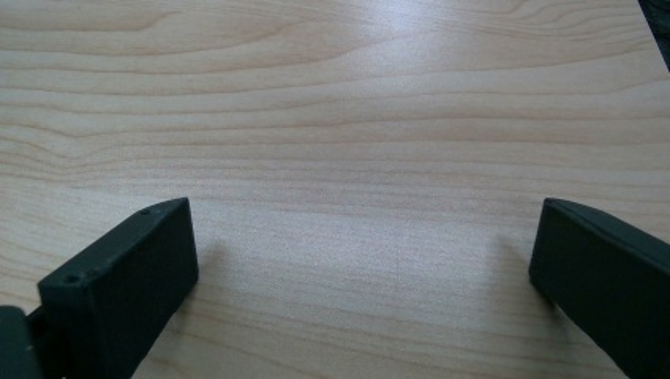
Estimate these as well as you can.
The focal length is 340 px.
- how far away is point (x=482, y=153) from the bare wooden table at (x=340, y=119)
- 2 inches.
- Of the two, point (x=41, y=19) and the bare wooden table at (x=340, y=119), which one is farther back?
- Point (x=41, y=19).
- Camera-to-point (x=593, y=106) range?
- 5 inches.
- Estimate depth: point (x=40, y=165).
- 4 inches.
